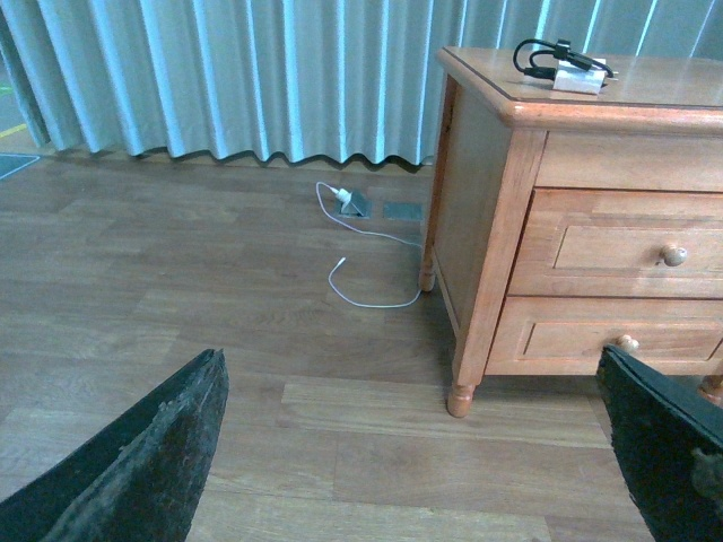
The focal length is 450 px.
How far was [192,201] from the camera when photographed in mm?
1386

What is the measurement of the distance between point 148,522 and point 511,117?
0.460 metres

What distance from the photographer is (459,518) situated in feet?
1.993

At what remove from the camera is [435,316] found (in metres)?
0.971

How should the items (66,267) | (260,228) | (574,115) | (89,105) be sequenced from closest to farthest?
(574,115), (66,267), (260,228), (89,105)

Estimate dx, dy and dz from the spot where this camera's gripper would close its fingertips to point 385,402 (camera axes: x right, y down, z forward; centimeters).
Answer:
(3.4, 19.2, 67.0)

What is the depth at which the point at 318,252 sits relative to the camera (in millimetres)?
1167

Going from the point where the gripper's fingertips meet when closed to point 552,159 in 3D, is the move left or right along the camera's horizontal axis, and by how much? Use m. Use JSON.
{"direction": "right", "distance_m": 0.197}

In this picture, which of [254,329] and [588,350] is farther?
[254,329]

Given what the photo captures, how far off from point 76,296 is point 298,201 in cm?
67.2

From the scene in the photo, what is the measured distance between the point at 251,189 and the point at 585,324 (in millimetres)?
1153

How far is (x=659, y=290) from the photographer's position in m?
0.586

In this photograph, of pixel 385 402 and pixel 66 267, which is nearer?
pixel 385 402

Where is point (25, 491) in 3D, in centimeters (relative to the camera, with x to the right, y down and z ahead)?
(-4.6, 3.0, 6.2)

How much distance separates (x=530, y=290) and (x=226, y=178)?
122.6cm

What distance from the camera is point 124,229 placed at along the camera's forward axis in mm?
1229

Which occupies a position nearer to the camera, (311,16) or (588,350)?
(588,350)

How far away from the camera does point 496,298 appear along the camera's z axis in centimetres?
58.7

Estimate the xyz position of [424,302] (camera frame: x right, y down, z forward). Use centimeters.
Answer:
(14.2, 5.4, 101.1)

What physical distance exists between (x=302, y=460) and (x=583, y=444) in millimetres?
442

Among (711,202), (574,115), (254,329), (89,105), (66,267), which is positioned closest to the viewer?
(574,115)

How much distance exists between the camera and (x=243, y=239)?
120.7 cm

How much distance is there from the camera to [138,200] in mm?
1379

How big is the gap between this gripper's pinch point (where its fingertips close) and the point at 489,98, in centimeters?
45.6

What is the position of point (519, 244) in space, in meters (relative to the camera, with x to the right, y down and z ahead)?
(0.191, -0.040, 0.544)

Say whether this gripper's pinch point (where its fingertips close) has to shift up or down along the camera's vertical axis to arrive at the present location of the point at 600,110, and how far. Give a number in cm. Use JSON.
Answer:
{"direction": "up", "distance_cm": 18.7}

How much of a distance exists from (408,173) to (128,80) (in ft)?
3.318
